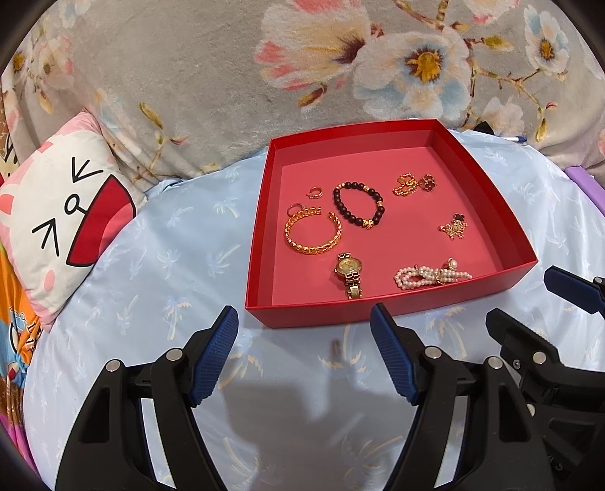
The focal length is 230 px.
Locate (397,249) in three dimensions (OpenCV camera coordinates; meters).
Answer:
(0.091, 0.004, 0.210)

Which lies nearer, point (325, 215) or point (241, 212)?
point (325, 215)

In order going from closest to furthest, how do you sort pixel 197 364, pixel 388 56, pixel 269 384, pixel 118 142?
pixel 197 364 < pixel 269 384 < pixel 388 56 < pixel 118 142

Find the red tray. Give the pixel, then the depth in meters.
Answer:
(467, 167), 0.211 meters

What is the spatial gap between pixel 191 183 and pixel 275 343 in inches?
13.61

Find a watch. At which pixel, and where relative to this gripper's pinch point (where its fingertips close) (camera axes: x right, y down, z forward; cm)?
[348,269], offset (3.8, -1.5, 5.9)

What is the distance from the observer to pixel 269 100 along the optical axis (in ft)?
1.065

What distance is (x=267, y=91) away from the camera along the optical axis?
31.0 centimetres

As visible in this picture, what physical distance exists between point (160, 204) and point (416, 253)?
1.317 feet

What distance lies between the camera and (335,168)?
0.300 metres

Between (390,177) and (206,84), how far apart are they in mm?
317

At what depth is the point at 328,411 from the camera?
13.2 centimetres

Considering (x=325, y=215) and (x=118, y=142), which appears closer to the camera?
(x=325, y=215)

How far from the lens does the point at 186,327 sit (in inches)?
7.91

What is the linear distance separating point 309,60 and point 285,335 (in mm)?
360

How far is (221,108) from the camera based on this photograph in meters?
0.328

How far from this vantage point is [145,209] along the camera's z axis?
0.345m

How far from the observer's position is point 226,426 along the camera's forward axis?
0.130 m

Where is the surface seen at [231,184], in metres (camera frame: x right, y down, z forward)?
(-0.111, -0.094, 0.342)
